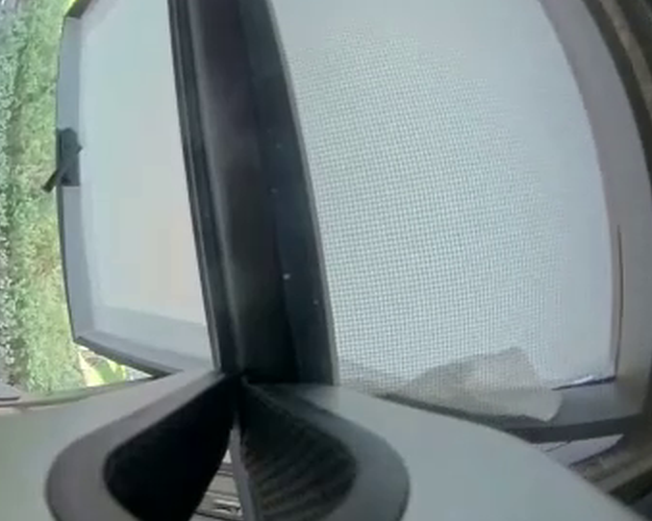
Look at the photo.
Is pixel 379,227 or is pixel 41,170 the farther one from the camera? pixel 41,170
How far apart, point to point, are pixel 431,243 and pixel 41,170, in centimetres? 414
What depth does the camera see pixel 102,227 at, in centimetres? 41
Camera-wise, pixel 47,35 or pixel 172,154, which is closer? pixel 172,154
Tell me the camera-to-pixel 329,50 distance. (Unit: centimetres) 25
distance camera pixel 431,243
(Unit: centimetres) 25
